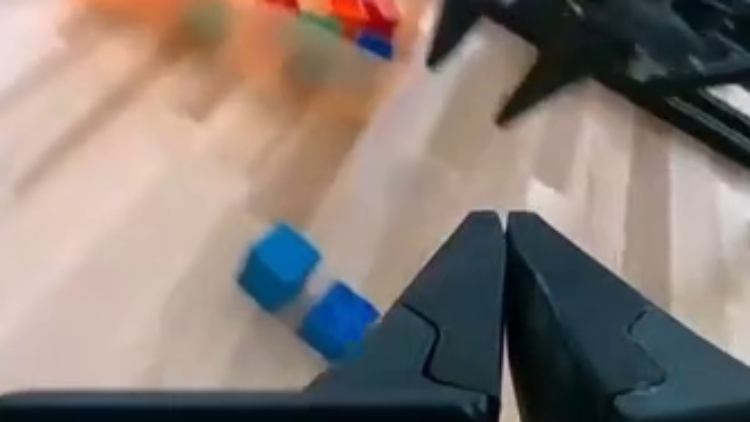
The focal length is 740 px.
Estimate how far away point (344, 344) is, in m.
0.381
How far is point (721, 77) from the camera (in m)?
0.724
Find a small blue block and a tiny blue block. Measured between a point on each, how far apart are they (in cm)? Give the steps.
Small blue block: pixel (337, 321), depth ≈ 38.5 cm
Tiny blue block: pixel (283, 260), depth ≈ 38.7 cm
Offset in the image plane ≈ 4.3 cm
Depth offset = 38.7 − 38.5 = 0.2 cm
Total distance = √(offset in the image plane² + depth offset²) = √(4.3² + 0.2²) = 4.3 cm
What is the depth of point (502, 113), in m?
0.407
